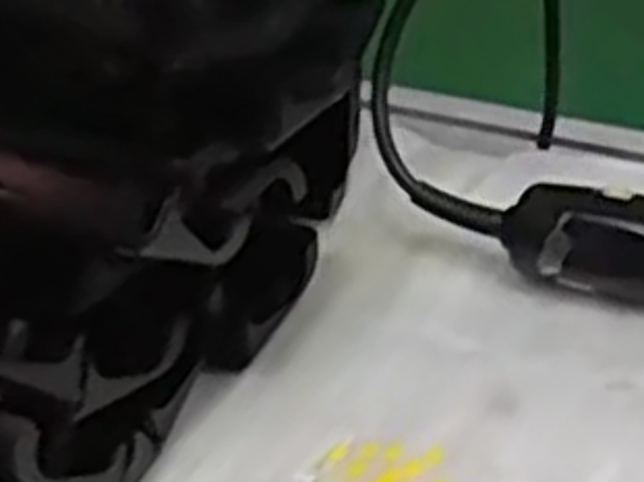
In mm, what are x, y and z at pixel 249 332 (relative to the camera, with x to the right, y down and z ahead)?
(-26, 34, 513)

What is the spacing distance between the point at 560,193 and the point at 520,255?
2.9cm

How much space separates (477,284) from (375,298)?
4.0cm

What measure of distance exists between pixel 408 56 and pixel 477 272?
0.908 meters

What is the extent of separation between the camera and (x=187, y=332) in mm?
491

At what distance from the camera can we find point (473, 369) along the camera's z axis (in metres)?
0.495

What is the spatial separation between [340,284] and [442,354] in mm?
64

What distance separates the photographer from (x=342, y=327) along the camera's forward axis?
530 mm

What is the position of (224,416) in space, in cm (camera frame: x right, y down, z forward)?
(-3.5, 6.3, 50.0)

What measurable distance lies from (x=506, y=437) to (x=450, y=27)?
0.966m

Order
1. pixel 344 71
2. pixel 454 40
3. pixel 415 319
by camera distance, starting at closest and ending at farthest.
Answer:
pixel 344 71
pixel 415 319
pixel 454 40

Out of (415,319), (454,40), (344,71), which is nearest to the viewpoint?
(344,71)

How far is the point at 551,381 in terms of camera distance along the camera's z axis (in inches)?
19.10

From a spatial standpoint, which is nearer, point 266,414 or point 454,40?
point 266,414

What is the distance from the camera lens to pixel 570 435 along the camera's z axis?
0.466 m

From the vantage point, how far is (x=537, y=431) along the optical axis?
46.8cm

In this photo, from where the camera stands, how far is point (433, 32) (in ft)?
4.600

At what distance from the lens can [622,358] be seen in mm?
492

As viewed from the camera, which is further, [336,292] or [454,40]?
[454,40]

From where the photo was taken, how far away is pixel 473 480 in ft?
1.486

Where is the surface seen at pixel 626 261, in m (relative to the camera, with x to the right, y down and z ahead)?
(0.112, 0.007, 0.500)
